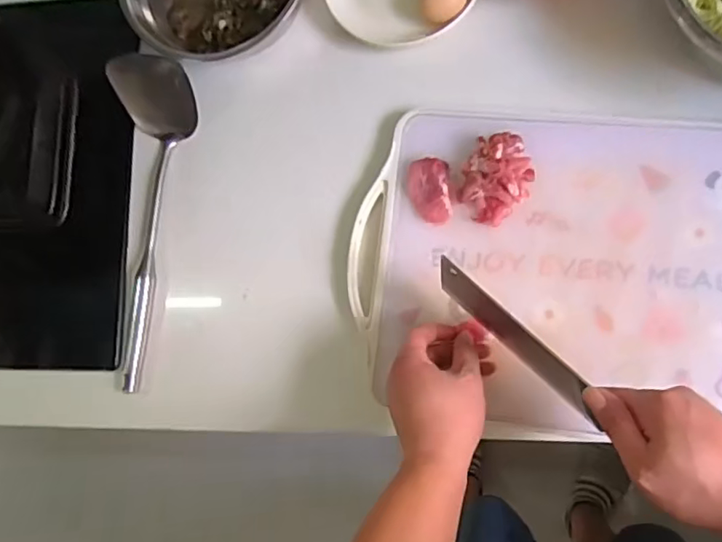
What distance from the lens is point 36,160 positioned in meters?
0.70

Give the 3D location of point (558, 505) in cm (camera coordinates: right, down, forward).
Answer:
(48.2, 57.1, 129.3)

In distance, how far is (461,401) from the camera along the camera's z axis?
17.76 inches

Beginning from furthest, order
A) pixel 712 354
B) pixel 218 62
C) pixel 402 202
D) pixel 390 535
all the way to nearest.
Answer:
pixel 218 62
pixel 402 202
pixel 712 354
pixel 390 535

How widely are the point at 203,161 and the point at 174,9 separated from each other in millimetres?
183

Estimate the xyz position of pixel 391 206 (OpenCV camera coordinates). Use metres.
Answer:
(0.036, -0.067, 0.599)

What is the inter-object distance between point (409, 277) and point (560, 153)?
197 mm

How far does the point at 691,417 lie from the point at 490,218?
0.27m

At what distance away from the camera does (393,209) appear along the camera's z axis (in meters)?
0.60

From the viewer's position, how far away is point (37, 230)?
712mm

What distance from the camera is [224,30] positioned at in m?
0.67

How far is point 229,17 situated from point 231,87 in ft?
0.25

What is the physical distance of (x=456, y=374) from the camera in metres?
0.47

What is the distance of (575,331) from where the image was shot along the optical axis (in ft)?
1.74

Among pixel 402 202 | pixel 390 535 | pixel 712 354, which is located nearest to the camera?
pixel 390 535

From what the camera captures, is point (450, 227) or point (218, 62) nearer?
point (450, 227)

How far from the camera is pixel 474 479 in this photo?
131.7 centimetres

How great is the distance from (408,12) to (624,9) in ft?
0.75

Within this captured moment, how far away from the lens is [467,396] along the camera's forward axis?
0.45m

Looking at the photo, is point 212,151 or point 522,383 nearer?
point 522,383

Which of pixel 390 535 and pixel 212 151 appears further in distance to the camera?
pixel 212 151

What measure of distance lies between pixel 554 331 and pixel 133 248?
48.5cm

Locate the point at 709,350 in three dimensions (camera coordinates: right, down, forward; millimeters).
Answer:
(331, 76, 486)
